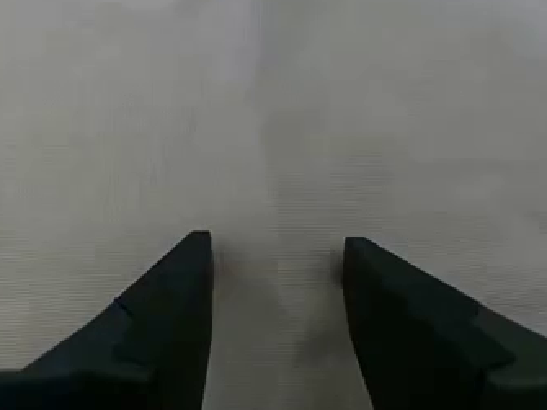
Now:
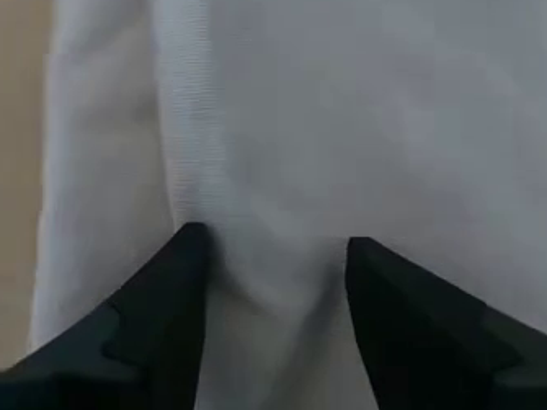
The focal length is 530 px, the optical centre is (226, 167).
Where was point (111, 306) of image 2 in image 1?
on the gripper
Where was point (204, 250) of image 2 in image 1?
on the gripper
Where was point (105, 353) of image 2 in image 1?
on the gripper
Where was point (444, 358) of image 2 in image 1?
on the gripper
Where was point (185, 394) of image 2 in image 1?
on the gripper
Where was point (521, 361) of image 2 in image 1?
on the gripper
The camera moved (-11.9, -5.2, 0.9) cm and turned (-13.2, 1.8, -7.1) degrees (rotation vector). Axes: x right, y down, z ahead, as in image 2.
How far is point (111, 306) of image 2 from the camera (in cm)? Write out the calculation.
In image 1: it moves with the camera, so can't triangulate
Depth ≈ 7.2 cm
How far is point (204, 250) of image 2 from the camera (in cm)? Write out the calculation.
In image 1: it moves with the camera, so can't triangulate
Depth ≈ 9.7 cm
